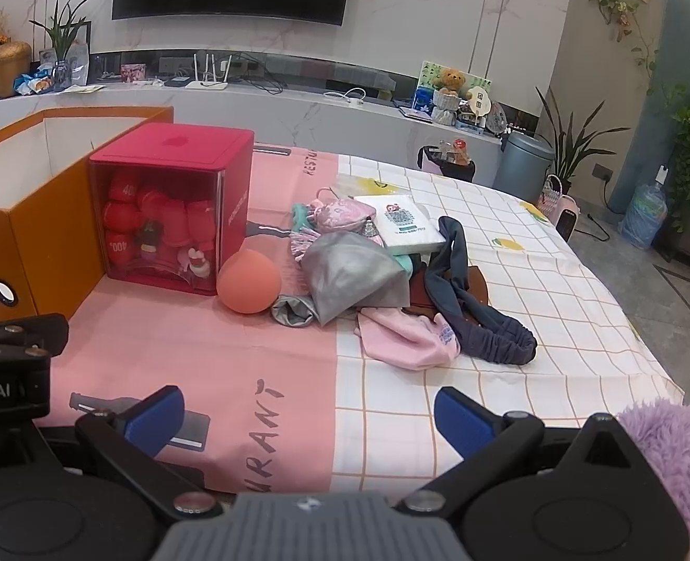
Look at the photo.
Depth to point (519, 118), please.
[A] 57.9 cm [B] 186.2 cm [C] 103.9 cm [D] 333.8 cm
[B] 186.2 cm
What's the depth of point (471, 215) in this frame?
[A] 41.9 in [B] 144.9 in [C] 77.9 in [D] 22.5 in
[D] 22.5 in
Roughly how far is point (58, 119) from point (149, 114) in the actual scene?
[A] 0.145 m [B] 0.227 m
[A] 0.145 m
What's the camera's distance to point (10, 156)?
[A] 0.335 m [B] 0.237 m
[A] 0.335 m
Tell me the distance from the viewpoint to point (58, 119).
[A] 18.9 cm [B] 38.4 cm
[B] 38.4 cm
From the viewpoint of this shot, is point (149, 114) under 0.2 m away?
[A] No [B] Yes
[A] No
